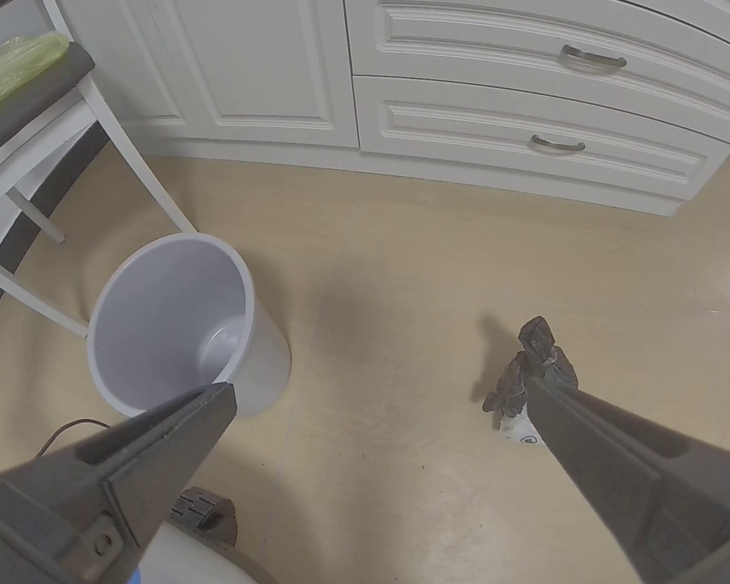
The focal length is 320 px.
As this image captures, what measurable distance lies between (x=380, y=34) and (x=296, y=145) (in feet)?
1.130

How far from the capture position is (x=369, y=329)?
560mm

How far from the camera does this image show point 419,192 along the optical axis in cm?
68.1

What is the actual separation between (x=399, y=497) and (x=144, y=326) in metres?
0.449

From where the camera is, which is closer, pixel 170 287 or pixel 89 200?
pixel 170 287

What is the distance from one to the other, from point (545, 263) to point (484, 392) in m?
0.285

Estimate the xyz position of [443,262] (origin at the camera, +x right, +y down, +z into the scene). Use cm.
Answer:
(15.2, -5.5, 60.4)

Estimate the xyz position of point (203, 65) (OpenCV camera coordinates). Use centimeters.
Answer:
(-33.9, -44.3, 49.7)

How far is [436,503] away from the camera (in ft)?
1.430

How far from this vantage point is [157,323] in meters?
0.443

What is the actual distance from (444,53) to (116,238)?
2.843ft

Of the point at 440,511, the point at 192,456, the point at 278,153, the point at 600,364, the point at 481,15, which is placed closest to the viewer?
the point at 192,456

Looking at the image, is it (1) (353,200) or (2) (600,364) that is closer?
(2) (600,364)

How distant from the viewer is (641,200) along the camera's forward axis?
1.869 feet

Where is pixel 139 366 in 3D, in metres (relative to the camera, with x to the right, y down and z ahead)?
(-0.315, 0.117, 0.395)

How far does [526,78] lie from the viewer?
399 mm

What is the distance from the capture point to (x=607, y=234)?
596mm

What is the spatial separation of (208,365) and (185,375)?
0.164 feet

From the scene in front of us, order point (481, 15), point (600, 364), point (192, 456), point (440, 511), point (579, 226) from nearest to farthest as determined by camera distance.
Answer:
point (192, 456)
point (481, 15)
point (440, 511)
point (600, 364)
point (579, 226)

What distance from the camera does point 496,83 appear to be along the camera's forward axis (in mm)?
422

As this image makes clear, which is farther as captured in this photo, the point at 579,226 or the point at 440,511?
the point at 579,226

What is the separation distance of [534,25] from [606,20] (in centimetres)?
11.3

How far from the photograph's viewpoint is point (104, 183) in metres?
0.792
